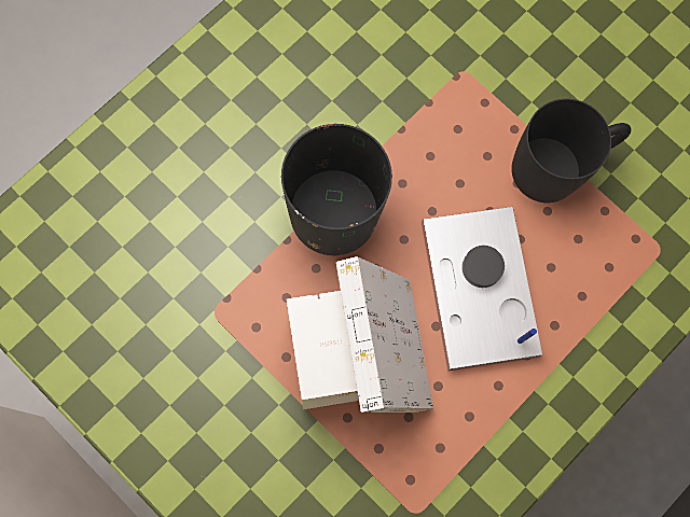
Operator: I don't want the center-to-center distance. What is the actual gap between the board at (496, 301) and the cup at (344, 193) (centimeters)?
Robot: 4
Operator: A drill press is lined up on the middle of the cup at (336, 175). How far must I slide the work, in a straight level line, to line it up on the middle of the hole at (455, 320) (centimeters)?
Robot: 16
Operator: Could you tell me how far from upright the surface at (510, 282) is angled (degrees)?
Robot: 90
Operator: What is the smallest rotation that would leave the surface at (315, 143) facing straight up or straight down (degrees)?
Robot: 88
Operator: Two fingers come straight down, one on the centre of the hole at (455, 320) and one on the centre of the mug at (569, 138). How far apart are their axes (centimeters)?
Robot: 19
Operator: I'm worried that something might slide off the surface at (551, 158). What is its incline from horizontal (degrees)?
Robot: 0
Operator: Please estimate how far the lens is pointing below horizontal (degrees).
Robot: 77
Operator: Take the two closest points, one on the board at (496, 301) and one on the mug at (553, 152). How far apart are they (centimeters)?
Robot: 2
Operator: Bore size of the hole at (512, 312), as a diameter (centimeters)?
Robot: 3
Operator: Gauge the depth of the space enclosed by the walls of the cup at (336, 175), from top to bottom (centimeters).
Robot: 11
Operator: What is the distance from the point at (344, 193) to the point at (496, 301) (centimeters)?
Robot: 19
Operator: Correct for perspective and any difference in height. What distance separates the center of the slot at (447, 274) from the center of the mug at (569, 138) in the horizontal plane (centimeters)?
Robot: 16
